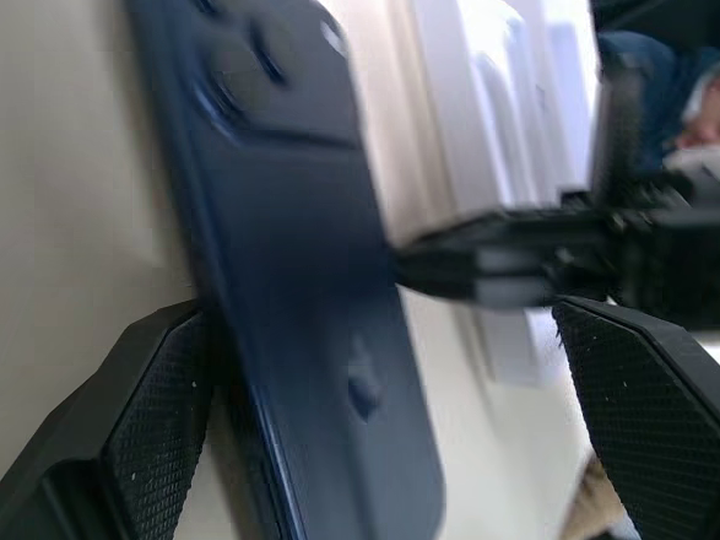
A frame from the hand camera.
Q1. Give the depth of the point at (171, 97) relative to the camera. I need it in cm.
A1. 8.3 cm

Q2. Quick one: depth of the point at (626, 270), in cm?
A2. 13.9 cm

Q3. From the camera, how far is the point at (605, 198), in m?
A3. 0.154 m

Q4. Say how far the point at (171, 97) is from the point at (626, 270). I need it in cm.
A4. 12.6 cm

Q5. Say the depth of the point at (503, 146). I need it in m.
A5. 0.223 m

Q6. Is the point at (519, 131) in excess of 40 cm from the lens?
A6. no

